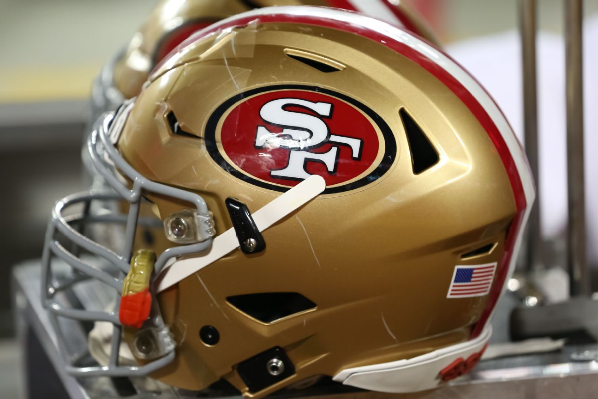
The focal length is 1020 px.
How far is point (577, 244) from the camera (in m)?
0.87
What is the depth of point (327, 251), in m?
0.69
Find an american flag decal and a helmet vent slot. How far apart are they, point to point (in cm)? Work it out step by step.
American flag decal: at (472, 281), depth ≈ 71.4 cm
Helmet vent slot: at (270, 304), depth ≈ 75.3 cm
Offset across the image ≈ 14.3 cm
Depth offset = 75.3 − 71.4 = 3.9 cm
Total distance = √(offset across the image² + depth offset²) = √(14.3² + 3.9²) = 14.8 cm
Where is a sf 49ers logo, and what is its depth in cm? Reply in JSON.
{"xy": [299, 139], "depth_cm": 69.2}
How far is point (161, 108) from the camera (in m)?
0.72
